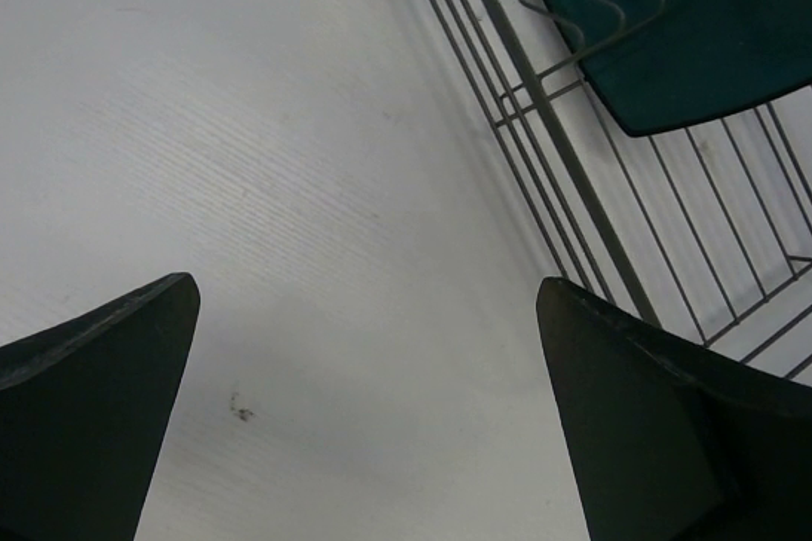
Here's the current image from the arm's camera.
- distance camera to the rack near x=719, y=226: 401 millimeters
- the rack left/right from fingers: right 235 millimeters
